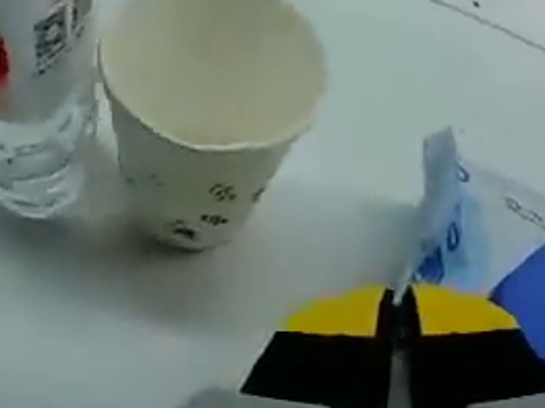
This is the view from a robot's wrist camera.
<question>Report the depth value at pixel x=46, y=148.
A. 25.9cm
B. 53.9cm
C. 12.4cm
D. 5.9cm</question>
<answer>C.</answer>
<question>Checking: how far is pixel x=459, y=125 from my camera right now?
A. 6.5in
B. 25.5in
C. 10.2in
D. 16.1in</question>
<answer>C.</answer>
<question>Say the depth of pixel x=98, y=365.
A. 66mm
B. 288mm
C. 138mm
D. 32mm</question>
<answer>C.</answer>
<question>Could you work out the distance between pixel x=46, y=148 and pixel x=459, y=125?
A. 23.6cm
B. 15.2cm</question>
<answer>A.</answer>
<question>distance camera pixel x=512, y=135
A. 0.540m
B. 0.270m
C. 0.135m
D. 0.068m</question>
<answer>B.</answer>
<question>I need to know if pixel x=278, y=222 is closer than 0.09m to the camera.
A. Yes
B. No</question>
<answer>B.</answer>
